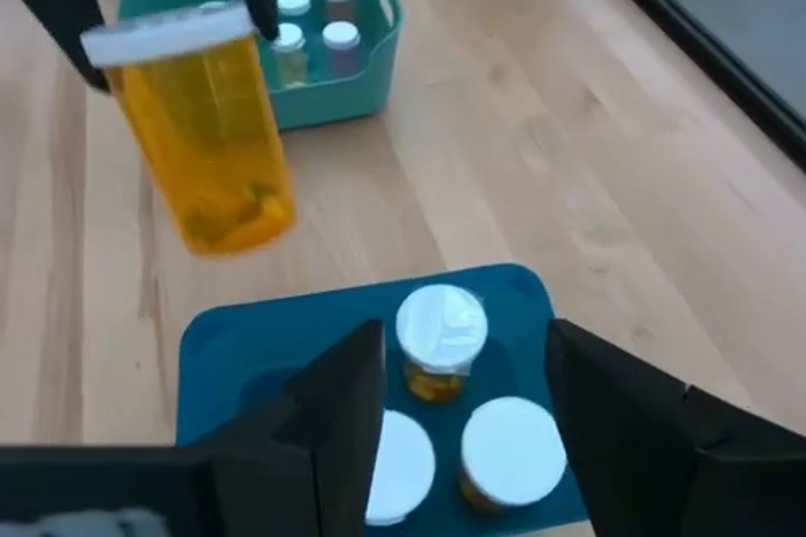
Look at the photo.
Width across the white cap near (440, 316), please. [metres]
0.045 meters.
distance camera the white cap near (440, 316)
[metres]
0.258 meters.
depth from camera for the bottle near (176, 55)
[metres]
0.125 meters.
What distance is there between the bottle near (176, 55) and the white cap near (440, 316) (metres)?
0.170 meters.
